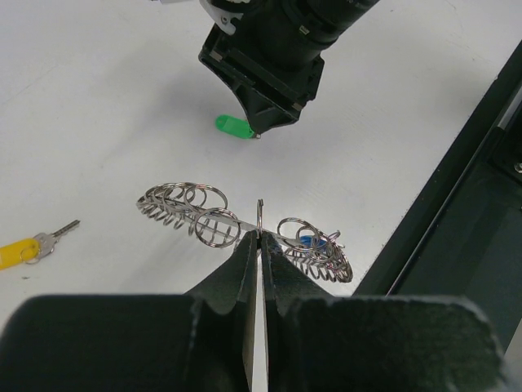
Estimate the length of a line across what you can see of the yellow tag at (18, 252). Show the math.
Real span: about 2.1 cm
Edge pixels: (15, 242), (21, 262)
Span in the image = sqrt((21 - 15)^2 + (262 - 242)^2) = 21 px
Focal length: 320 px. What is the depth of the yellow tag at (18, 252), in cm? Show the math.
Distance = focal length * real span / span in the image = 320 * 2.1 / 21 = 32.0 cm
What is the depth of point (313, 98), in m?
0.28
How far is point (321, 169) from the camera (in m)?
0.39
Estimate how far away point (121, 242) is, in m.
0.34
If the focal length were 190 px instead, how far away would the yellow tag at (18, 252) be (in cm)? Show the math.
Distance = focal length * real span / span in the image = 190 * 2.1 / 21 = 19.0 cm
